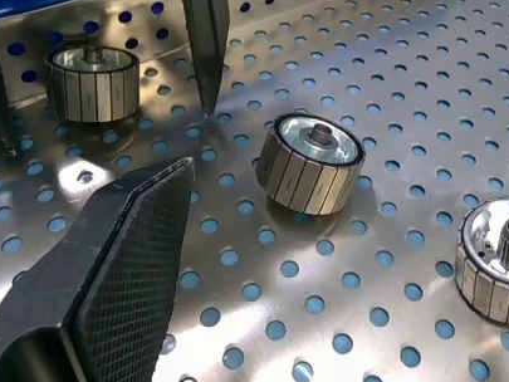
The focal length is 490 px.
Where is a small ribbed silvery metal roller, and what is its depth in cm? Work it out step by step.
Location: (312, 158)
Opposite edges: (263, 149), (356, 180)
Apparent size = sqrt((356 - 263)**2 + (180 - 149)**2) = 98 px
Real size ~ 3.5 cm
Distance from the camera = focal length * real size / apparent size = 490 * 3.5 / 98 = 17.5 cm
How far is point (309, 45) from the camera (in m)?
0.26
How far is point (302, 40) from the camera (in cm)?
26.7
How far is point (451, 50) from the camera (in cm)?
26.6
